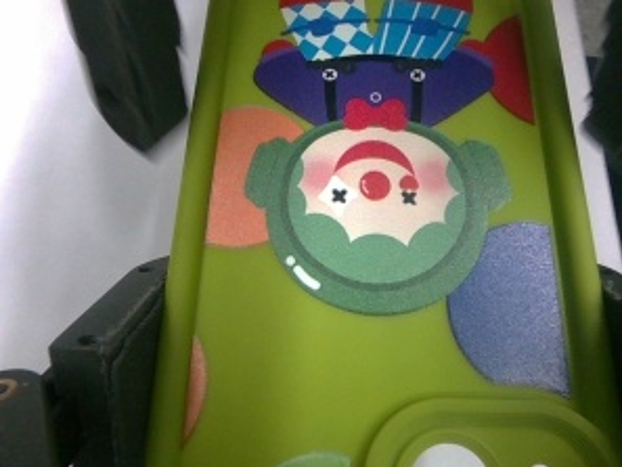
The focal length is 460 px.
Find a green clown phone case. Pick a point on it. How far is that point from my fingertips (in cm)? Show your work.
Where the fingertips would meet: pixel (365, 281), depth ≈ 11.4 cm
Green clown phone case: pixel (344, 346), depth ≈ 7.2 cm
Ahead = object depth - fingertip depth = 7.2 - 11.4 = -4.2 cm
Right of the fingertips ≈ -0.7 cm
Down from the fingertips ≈ 0.8 cm
Total distance = √(ahead² + right² + down²) = √((-4.2)² + (-0.7)² + 0.8²) = 4.3 cm
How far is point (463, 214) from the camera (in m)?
0.078
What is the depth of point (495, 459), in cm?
6.6
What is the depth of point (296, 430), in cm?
6.8
